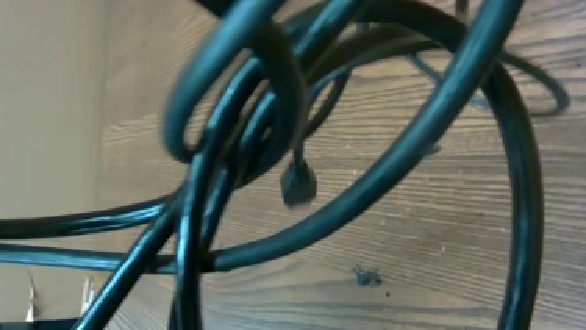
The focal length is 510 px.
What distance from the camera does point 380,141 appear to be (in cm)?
38.5

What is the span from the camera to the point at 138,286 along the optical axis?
75.7 centimetres

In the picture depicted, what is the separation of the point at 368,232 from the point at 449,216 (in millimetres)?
71

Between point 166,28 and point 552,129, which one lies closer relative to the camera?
point 552,129

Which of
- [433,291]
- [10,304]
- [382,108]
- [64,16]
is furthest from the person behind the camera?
[64,16]

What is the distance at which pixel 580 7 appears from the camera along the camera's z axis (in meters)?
0.281

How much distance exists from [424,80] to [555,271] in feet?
0.485

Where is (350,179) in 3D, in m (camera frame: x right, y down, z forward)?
(0.045, 0.011, 0.405)

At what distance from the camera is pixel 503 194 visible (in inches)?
11.92

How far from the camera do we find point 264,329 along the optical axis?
481 mm

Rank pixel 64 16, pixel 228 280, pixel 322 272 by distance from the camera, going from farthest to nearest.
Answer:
pixel 64 16 → pixel 228 280 → pixel 322 272

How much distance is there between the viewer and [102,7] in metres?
0.993

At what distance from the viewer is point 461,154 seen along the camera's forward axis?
0.329 meters

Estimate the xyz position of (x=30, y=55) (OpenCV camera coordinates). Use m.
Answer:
(-0.488, -0.203, 0.911)

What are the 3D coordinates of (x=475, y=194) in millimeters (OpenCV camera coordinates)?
(111, 18, 318)

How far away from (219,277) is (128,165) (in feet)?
1.154

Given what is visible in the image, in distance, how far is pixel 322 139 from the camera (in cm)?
43.7

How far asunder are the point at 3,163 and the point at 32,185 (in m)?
0.062

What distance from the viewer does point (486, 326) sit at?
30.3 cm

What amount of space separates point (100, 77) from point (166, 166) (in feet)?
1.291

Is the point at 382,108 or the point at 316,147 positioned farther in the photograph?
the point at 316,147

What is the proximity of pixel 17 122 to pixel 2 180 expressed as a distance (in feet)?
0.360
